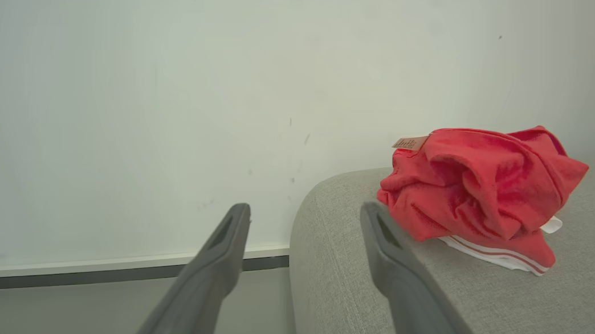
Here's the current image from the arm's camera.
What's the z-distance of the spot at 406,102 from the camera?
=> Around 0.56 m.
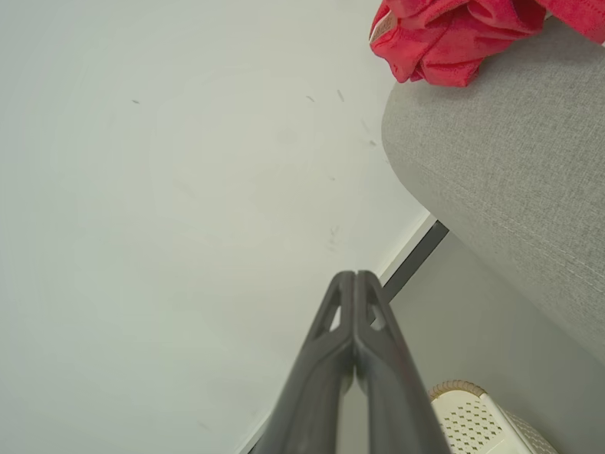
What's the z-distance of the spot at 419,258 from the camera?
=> Around 0.76 m.
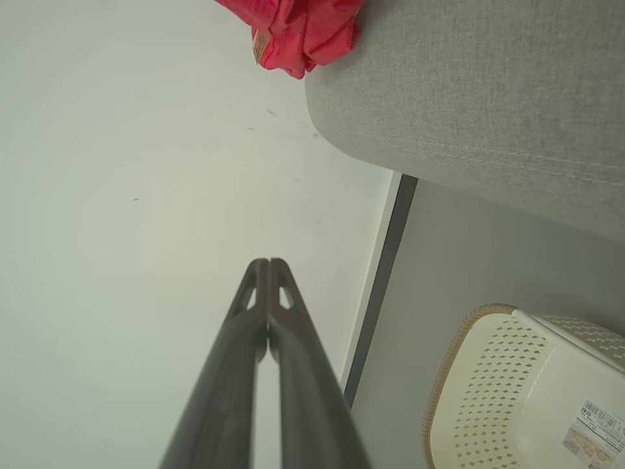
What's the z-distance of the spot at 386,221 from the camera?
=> Around 0.74 m.
